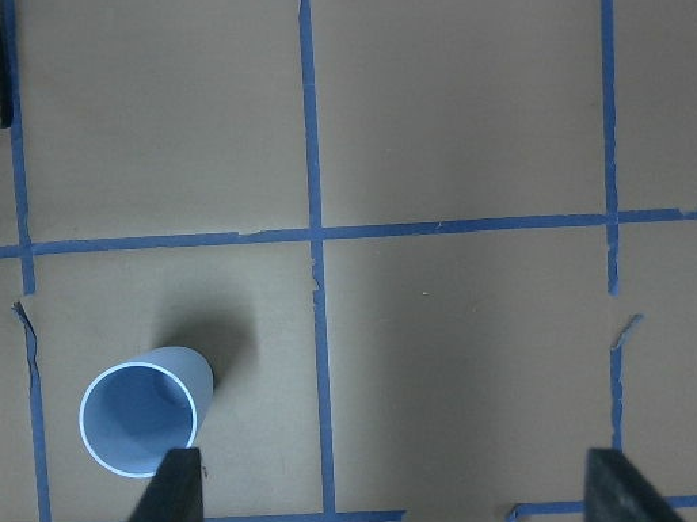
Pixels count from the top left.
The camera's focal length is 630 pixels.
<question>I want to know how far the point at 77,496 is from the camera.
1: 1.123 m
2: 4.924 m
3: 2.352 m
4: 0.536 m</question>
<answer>4</answer>
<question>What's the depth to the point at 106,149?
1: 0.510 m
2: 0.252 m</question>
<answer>1</answer>
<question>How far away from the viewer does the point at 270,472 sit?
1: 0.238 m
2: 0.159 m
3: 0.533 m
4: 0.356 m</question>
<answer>3</answer>
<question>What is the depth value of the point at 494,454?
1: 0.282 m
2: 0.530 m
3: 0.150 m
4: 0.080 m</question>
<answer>2</answer>
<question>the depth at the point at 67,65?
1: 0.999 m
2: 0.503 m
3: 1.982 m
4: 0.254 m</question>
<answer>2</answer>
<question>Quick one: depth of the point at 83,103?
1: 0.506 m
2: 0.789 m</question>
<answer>1</answer>
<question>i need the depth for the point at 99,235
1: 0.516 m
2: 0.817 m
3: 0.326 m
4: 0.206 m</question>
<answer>1</answer>
